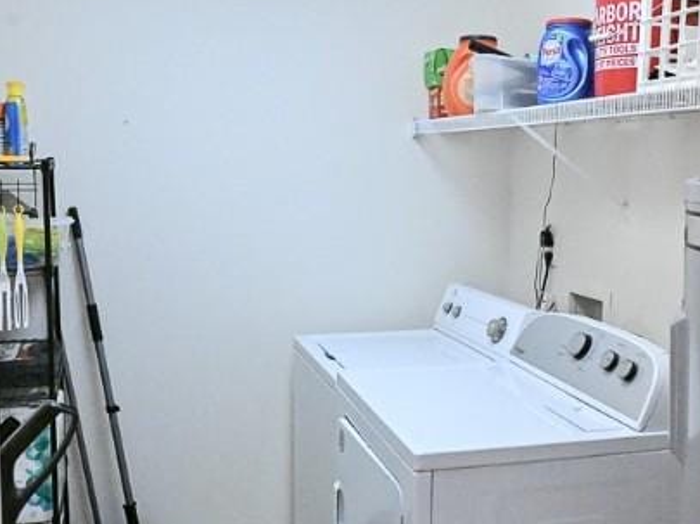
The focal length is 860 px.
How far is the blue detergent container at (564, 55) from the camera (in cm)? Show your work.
Opposite edges: (563, 17), (563, 103)
True size ≈ 21.3 cm
Apparent size = 103 − 17 = 86 px
Distance from the camera = focal length × true size ÷ apparent size = 860 × 21.3 ÷ 86 = 213.0 cm
